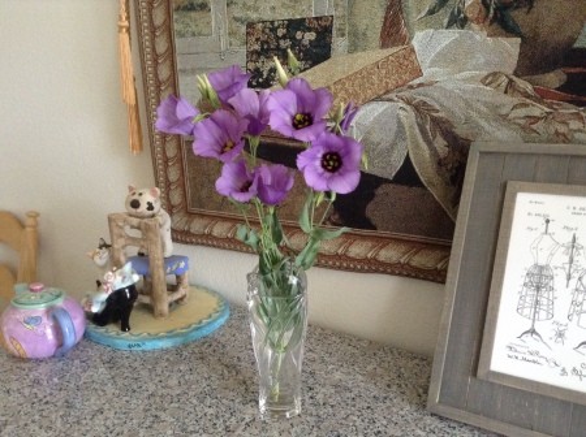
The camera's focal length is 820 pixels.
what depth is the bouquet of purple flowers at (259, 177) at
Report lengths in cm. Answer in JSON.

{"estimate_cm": 90.2}

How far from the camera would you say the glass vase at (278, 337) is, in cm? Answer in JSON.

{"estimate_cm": 100.4}

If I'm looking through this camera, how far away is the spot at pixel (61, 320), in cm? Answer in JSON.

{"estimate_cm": 112.7}

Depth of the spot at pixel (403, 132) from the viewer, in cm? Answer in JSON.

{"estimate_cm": 108.0}

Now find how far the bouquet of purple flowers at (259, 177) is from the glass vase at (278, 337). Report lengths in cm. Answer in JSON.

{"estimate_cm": 21.7}

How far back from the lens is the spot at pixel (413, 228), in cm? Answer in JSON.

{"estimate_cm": 109.8}

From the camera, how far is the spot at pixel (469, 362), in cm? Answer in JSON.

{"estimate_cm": 98.8}

